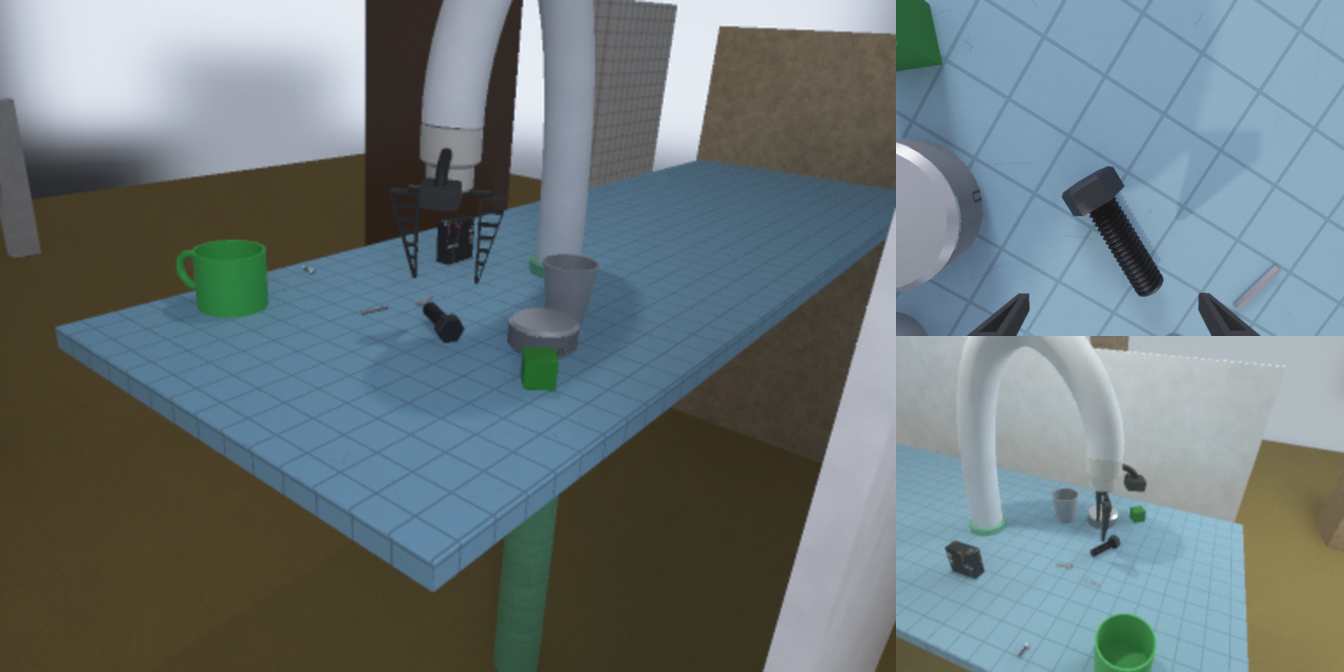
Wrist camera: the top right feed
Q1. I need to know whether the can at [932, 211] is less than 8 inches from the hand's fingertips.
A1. Yes.

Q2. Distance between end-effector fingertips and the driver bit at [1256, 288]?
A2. 4.6 inches.

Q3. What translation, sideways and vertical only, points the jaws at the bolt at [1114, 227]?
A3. Right: 0.0 inches, up: 0.8 inches.

